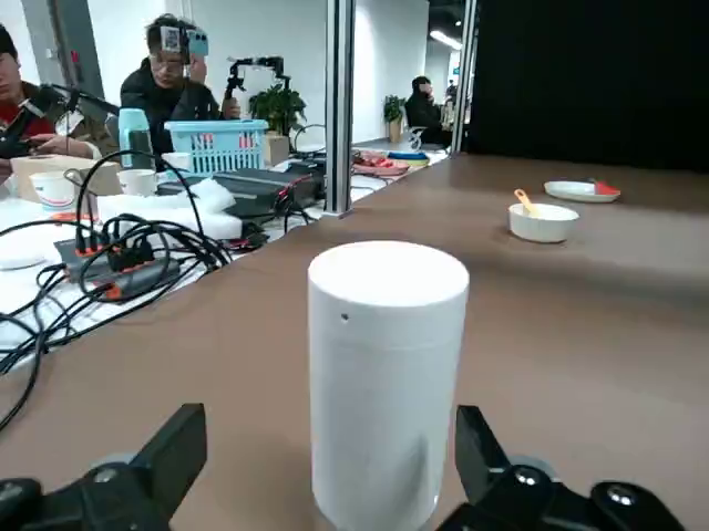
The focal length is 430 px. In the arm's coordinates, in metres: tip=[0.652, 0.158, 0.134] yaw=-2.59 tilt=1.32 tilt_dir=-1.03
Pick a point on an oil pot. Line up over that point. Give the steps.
Oil pot: pixel (387, 375)
Going straight down, the gripper lands at: (333, 410)
Offset right in the image: about 0.018 m
Offset up in the image: about -0.004 m
Image right, in the arm's axes = (cos(yaw), sin(yaw)) = (cos(-2.59), sin(-2.59)) = (-0.852, -0.524)
Image up, in the arm's axes = (-sin(yaw), cos(yaw)) = (0.524, -0.852)
Move = offset right * image right + offset up * image up = 0.018 * (-0.852, -0.524) + (-0.004) * (0.524, -0.852) = (-0.017, -0.006) m
Goal = tip + move = (0.652, 0.158) + (-0.017, -0.006) = (0.635, 0.152) m
Length of the move = sqrt((-0.017)^2 + (-0.006)^2) = 0.018 m
Lined up to begin with (within 0.02 m)? 0.018 < 0.02, so yes
